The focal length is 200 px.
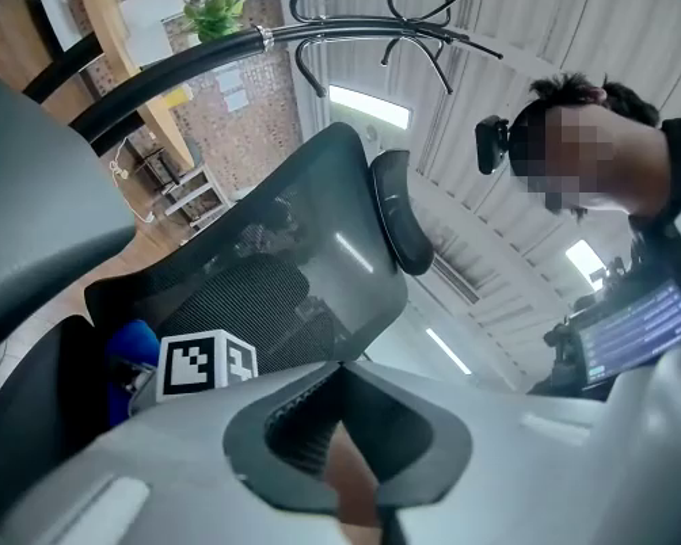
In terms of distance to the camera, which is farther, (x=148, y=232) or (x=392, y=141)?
(x=392, y=141)

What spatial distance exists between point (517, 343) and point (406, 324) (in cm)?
206.2

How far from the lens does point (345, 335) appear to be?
0.447m

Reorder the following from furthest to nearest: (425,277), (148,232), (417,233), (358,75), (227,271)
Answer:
(425,277)
(358,75)
(148,232)
(417,233)
(227,271)

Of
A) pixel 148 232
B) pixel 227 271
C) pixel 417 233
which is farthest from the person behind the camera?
pixel 148 232

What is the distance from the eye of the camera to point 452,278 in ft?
8.371

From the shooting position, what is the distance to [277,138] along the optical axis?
2.577 meters

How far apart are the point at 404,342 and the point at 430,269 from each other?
1927mm

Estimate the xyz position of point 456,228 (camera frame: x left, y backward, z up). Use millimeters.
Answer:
(-1294, -2077, 474)

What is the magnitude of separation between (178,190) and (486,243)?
3.732 m

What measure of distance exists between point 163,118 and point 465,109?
2185mm

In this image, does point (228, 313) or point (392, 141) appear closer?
point (228, 313)

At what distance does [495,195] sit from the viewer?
5.483 ft

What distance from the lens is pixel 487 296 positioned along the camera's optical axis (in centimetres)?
252.0

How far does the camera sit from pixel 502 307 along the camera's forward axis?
2.379 m

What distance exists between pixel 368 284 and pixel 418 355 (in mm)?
4041

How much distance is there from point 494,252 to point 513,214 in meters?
0.446

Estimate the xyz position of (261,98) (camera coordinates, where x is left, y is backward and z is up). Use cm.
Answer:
(102.2, -199.8, 223.9)

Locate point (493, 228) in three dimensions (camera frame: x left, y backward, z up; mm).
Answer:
(-1671, -1915, 453)

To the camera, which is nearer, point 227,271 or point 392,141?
point 227,271

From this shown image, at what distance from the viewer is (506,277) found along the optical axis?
5.971ft

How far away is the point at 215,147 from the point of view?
207.4 centimetres

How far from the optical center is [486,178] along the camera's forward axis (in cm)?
164.3
